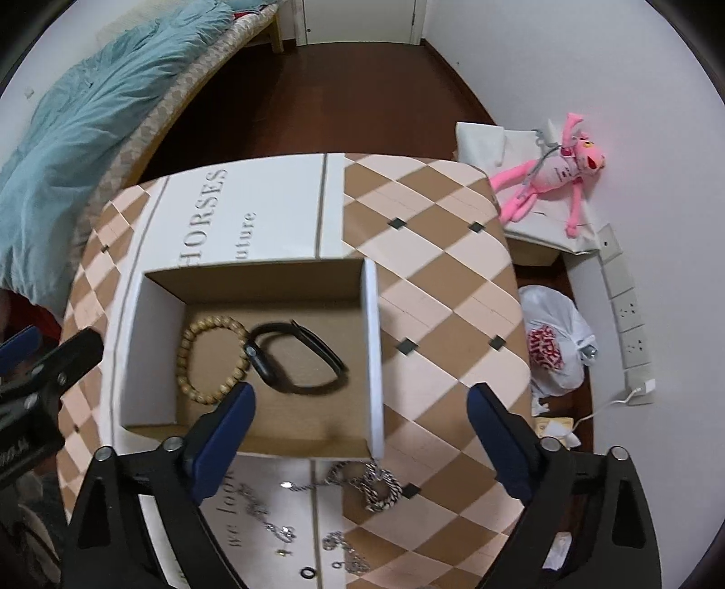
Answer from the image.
<question>how far away is the surface at (329, 407) from the camera in this shot
Measure in cm. Tell me briefly.</question>
<answer>20.5 cm or so.</answer>
<question>how far away is the white plastic bag at pixel (557, 345) from the camera in this shot
Measure in cm. Tell me briefly.</question>
<answer>47.7 cm or so.</answer>
<question>how far away is the pink plush toy at pixel (557, 176) from the camera in this shot
Measure in cm. Tell me briefly.</question>
<answer>51.8 cm or so.</answer>
<question>how far away is the black smartwatch at pixel (296, 358) from the camera in this shot
Measure in cm. Tell me briefly.</question>
<answer>21.7 cm or so.</answer>
<question>how far away is the checkered table at pixel (444, 290) from the camera in this shot
Measure in cm. Tell me briefly.</question>
<answer>24.0 cm or so.</answer>
<question>how far away is the open cardboard box at pixel (372, 345) from the camera in this shot
Measure in cm. Tell me briefly.</question>
<answer>15.2 cm or so.</answer>
<question>How far is the surface at (490, 483) from me, looking through this camera in cm? Answer in a sentence.</question>
<answer>That's 18.4 cm.</answer>
